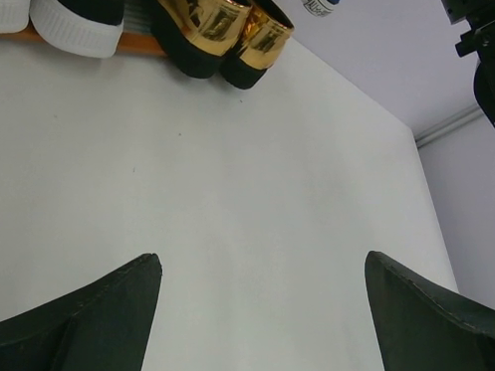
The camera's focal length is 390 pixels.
end effector lateral offset to the ribbed sole located at [76, 35]: left by 16.4 cm
the ribbed sole located at [76, 35] distance along gripper axis: 25.4 cm
